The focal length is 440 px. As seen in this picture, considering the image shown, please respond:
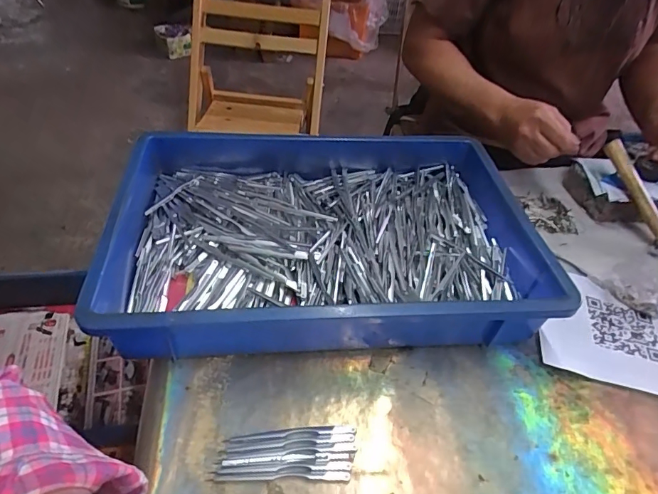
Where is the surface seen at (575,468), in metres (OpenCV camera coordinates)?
(0.203, 0.182, 0.370)

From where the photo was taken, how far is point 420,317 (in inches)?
14.92

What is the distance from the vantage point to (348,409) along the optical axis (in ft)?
1.283

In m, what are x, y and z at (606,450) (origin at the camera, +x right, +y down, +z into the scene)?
(0.236, 0.173, 0.382)

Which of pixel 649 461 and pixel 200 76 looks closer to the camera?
pixel 649 461

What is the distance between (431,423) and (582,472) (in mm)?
124

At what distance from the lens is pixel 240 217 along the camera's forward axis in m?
0.507

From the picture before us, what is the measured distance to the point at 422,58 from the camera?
66.9cm

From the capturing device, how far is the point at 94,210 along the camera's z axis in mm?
1280

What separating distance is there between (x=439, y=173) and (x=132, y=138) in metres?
1.196

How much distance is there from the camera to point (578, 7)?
0.677m

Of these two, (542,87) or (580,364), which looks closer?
(580,364)

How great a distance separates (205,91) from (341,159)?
80.0cm

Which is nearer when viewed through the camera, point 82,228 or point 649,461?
point 649,461

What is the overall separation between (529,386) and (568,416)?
38mm

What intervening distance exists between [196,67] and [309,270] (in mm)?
933

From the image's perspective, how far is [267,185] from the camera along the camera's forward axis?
0.547 m

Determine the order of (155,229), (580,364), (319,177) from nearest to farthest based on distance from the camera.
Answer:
(580,364) < (155,229) < (319,177)

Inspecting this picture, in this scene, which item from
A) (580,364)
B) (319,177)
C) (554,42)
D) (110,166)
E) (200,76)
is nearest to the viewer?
(580,364)

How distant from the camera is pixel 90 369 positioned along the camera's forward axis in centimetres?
68.0

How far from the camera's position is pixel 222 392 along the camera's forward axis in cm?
39.3

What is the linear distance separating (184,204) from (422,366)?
1.047 ft

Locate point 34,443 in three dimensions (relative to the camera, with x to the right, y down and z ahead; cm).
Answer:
(-17.7, 11.8, 26.2)
